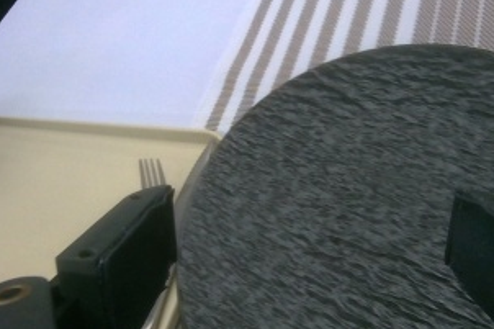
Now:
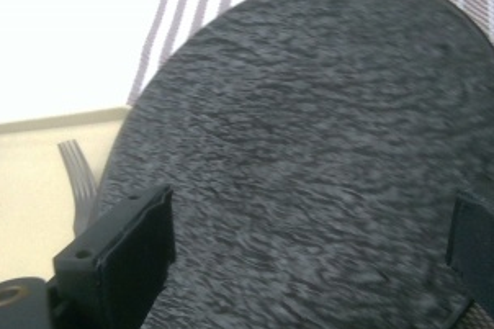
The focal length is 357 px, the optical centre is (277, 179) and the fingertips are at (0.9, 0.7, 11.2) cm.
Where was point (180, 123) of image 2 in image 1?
[273, 162]
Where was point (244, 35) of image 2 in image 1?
[352, 86]
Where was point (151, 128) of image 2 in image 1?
[241, 161]
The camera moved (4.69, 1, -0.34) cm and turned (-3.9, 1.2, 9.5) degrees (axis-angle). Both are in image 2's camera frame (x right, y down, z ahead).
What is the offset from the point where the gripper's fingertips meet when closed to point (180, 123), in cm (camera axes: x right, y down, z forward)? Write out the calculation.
Same point in image 1: (273, 162)
Lens distortion: small
Corrected for the turn = (273, 162) rotated by (3.9, -1.2, -9.5) degrees = (261, 139)
Disparity in x = 261 - 180 = 81 px
Pixels from centre = 261 - 277 = -16 px
Depth = (focal length × move right - pixels from centre × move ahead) / disparity = (357 × 4.69 - (-16) × (-0.34)) / 81 = (1674.33 - 5.44) / 81 = 1668.89 / 81 = 20.6 cm
Right of the camera = (x - centre x) × depth / focal length = (180 - 277) × 20.6 / 357 = -5.6 cm
Down from the camera = (y - centre y) × depth / focal length = (123 - 179) × 20.6 / 357 = -3.2 cm
From the fingertips = (right, down, depth) - fingertips = (-5.6, -3.2, 20.6) - (0.9, 0.7, 11.2) = (-6.5, -3.9, 9.4) cm
If I closed now, would that point be between the fingertips? no
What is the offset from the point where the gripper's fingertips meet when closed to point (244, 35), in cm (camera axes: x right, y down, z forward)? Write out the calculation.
Same point in image 1: (352, 86)
Lens distortion: small
Corrected for the turn = (352, 86) rotated by (3.9, -1.2, -9.5) degrees = (327, 49)
Disparity in x = 327 - 244 = 83 px
Pixels from centre = 327 - 277 = 50 px
Depth = (focal length × move right - pixels from centre × move ahead) / disparity = (357 × 4.69 - 50 × (-0.34)) / 83 = (1674.33 - (-17)) / 83 = 1691.33 / 83 = 20.4 cm
Right of the camera = (x - centre x) × depth / focal length = (244 - 277) × 20.4 / 357 = -1.9 cm
Down from the camera = (y - centre y) × depth / focal length = (35 - 179) × 20.4 / 357 = -8.2 cm
From the fingertips = (right, down, depth) - fingertips = (-1.9, -8.2, 20.4) - (0.9, 0.7, 11.2) = (-2.8, -8.9, 9.2) cm
If I closed now, would that point be between the fingertips? no
